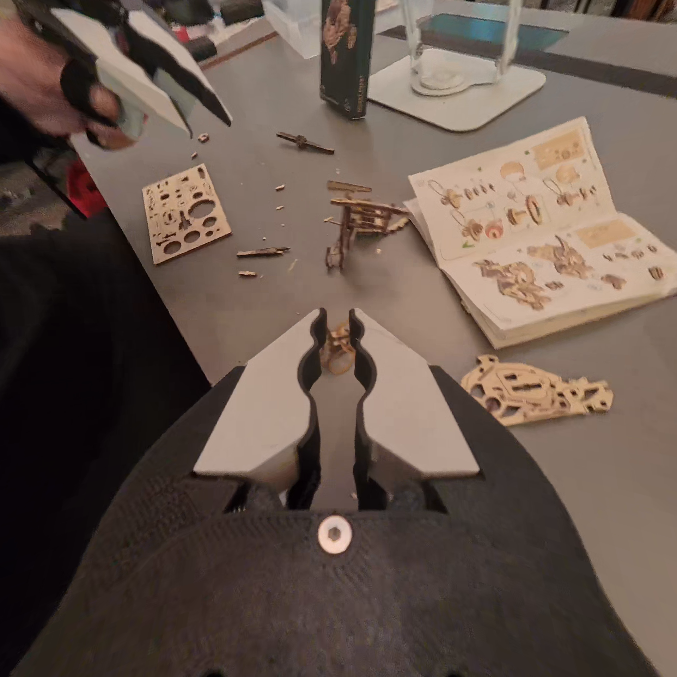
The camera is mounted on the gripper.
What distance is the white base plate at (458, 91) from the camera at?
0.382 m
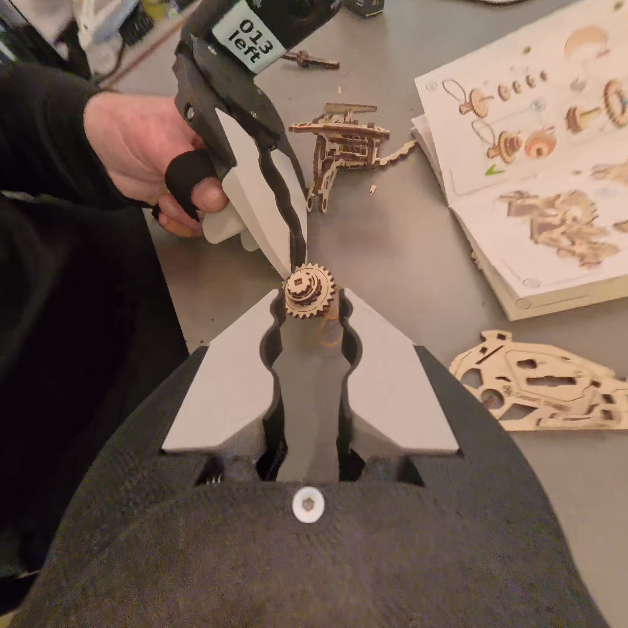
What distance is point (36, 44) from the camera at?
1.326 m
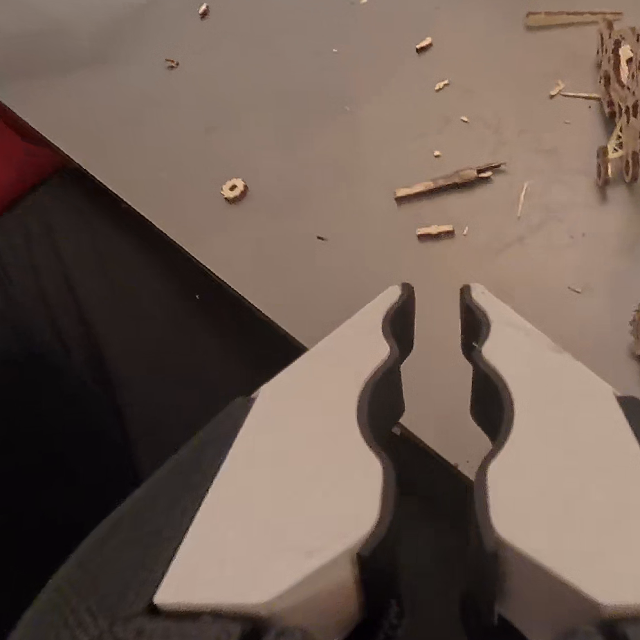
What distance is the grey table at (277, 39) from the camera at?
0.389 m
